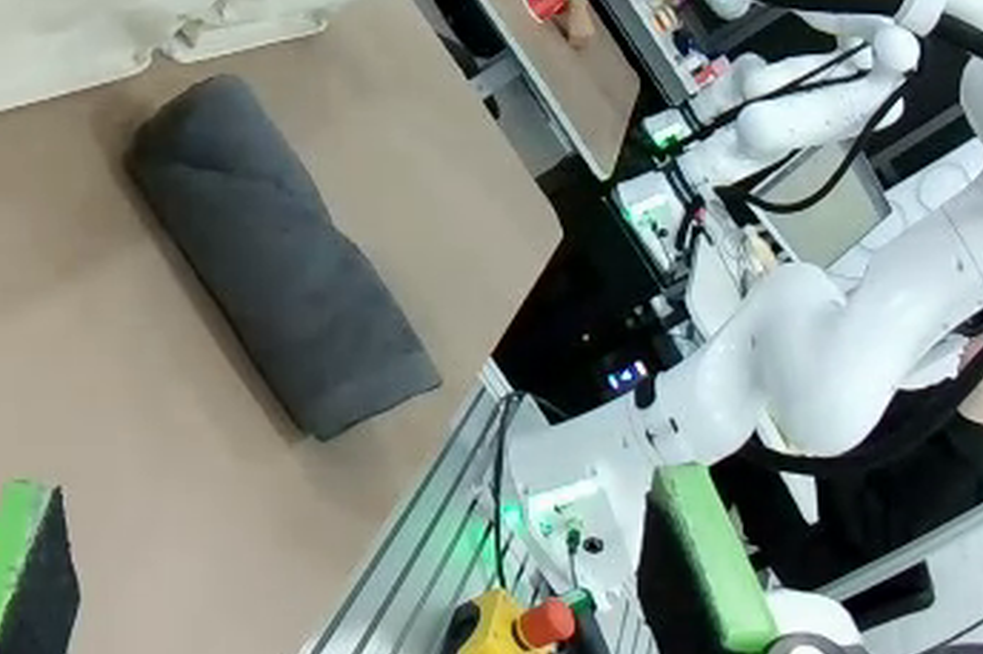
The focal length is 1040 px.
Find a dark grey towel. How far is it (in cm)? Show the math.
Pixel: (298, 289)
Opposite edges: (174, 103), (378, 413)
Size in the image = sqrt((378 - 174)^2 + (413 - 103)^2) = 371 px
Physical size ≈ 20.4 cm
Depth = focal length * physical size / size in the image = 1040 * 20.4 / 371 = 57.2 cm
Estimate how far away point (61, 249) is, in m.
0.51
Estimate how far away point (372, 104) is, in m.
0.92
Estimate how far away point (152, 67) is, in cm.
67.0
